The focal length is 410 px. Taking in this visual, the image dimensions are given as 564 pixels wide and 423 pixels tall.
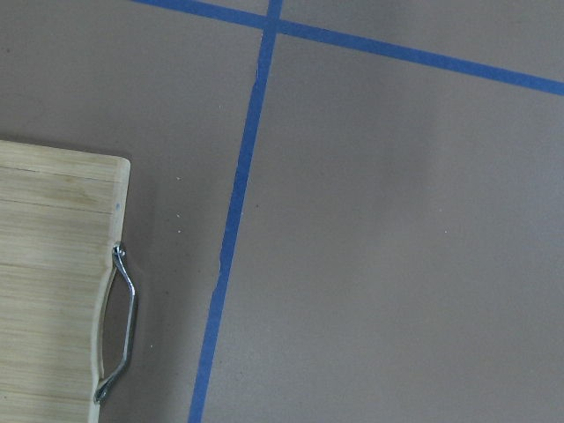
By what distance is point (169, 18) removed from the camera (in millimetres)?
310

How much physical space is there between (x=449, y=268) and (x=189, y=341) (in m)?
0.22

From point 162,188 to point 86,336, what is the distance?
0.397ft

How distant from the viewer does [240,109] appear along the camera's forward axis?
31.6 centimetres

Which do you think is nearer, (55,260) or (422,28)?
(55,260)

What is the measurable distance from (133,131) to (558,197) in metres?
0.35

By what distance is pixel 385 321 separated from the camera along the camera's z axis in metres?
0.33

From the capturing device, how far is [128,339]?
1.024 ft

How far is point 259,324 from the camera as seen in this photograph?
32.3 cm

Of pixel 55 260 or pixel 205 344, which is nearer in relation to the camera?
pixel 55 260

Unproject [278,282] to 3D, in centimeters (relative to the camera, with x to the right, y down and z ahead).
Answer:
(-0.3, 5.8, 32.3)

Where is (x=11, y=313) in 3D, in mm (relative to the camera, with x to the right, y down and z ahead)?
(-195, 74, 290)

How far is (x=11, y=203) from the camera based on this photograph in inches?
11.35

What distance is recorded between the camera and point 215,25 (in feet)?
1.03

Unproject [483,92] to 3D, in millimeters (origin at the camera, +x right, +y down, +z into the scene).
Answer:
(163, -95, 330)

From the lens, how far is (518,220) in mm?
336

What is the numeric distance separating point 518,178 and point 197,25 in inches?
11.22

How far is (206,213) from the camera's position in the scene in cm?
31.7

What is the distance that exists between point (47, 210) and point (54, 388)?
0.423 feet

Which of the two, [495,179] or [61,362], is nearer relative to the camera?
[61,362]

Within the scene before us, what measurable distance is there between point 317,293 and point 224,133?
5.79 inches
